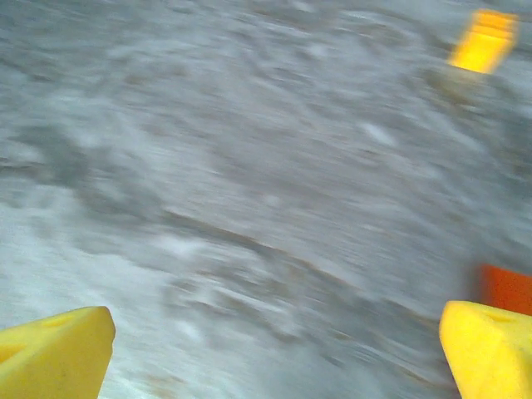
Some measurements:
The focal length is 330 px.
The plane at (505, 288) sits 23 cm from the gripper's fingertips.
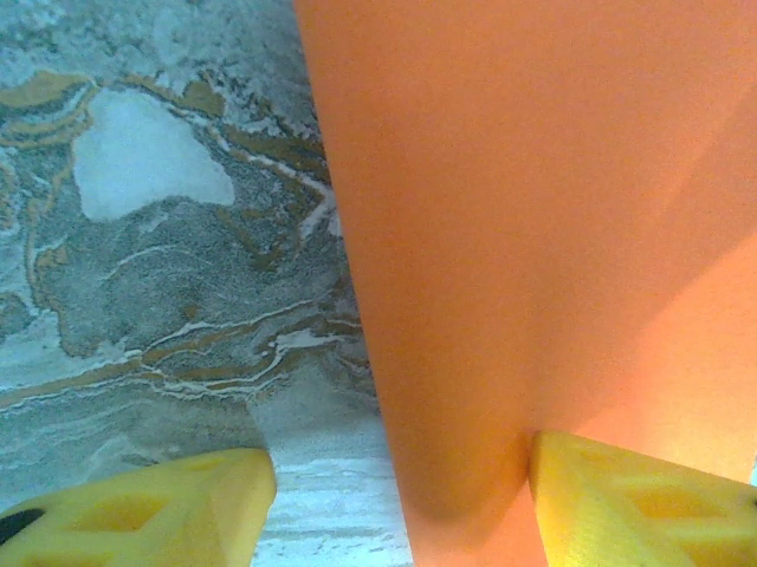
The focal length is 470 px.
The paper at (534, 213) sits 5 cm from the gripper's fingertips.
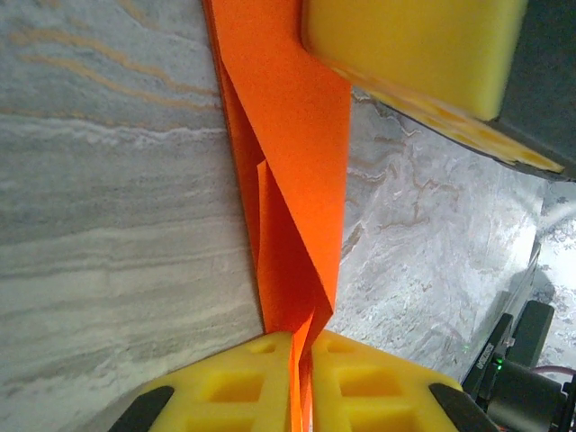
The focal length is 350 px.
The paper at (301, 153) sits 5 cm from the gripper's fingertips.
